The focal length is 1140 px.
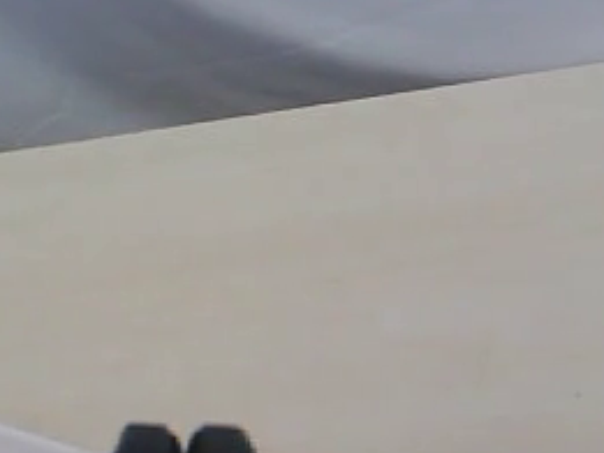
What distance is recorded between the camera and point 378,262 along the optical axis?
53.3cm

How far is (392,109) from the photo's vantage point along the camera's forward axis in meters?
0.678

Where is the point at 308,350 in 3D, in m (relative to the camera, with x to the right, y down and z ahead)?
(0.003, 0.052, 0.479)

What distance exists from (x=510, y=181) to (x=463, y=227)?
0.050m

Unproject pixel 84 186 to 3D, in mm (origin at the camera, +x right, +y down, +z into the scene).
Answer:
(-122, -23, 633)

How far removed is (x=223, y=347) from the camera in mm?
484

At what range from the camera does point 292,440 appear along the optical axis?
0.428 meters

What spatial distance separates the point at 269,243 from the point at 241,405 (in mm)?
126

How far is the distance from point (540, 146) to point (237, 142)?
0.167 metres

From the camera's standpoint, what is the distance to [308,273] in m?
0.531

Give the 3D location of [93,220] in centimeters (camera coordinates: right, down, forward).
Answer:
(-11.0, -0.3, 59.7)

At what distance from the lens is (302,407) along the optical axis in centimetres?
44.5

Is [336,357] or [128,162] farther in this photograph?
[128,162]

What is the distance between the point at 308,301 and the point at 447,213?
9.6cm

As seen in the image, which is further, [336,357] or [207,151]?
[207,151]

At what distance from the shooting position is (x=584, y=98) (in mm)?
663

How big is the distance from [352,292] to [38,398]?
147 millimetres

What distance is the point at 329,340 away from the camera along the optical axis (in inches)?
18.99

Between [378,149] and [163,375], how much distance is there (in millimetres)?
218

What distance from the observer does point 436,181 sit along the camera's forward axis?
23.46 inches
